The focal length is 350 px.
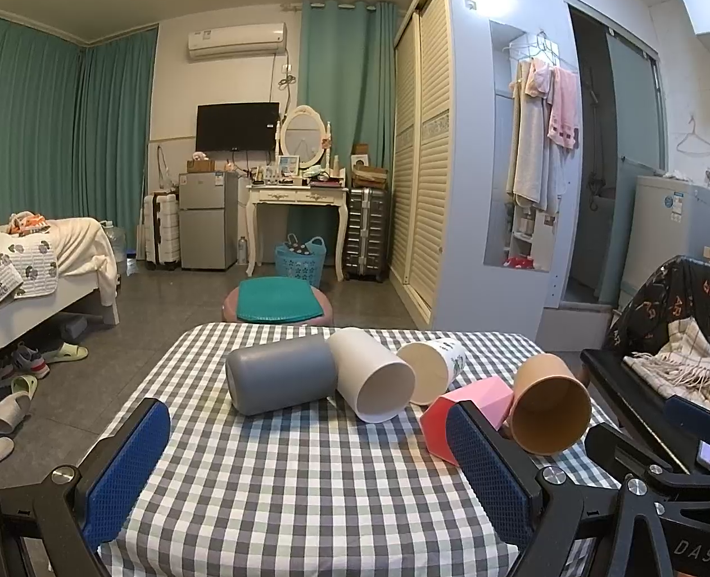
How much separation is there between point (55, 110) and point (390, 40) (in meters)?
3.296

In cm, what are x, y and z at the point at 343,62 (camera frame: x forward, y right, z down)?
(257.1, -2.9, -197.9)

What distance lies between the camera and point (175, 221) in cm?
254.7

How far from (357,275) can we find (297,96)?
1.648 meters

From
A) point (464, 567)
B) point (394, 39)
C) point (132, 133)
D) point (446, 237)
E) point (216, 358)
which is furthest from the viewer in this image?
point (132, 133)

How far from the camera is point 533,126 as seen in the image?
128.7 centimetres

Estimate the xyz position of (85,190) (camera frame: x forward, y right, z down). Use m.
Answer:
(2.751, -2.803, -1.111)

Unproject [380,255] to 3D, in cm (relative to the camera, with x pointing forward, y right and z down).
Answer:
(266.0, 19.6, -25.0)

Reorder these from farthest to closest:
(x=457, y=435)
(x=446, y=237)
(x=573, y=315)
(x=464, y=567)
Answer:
(x=573, y=315) → (x=446, y=237) → (x=464, y=567) → (x=457, y=435)

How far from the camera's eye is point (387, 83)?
262.7 cm

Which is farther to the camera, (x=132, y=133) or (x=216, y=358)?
(x=132, y=133)

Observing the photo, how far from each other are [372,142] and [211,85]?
1.566 meters

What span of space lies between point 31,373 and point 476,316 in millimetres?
2037

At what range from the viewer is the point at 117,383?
1084mm

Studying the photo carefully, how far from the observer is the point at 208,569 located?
0.522 feet

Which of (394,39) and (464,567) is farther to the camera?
(394,39)

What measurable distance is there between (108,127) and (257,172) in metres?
1.826

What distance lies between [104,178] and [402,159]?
2933 millimetres

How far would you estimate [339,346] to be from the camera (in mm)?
370

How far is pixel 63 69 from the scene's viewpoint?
2.028 metres

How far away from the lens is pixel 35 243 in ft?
3.007

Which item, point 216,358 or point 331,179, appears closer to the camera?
point 216,358

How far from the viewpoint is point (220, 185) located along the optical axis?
249.2 centimetres
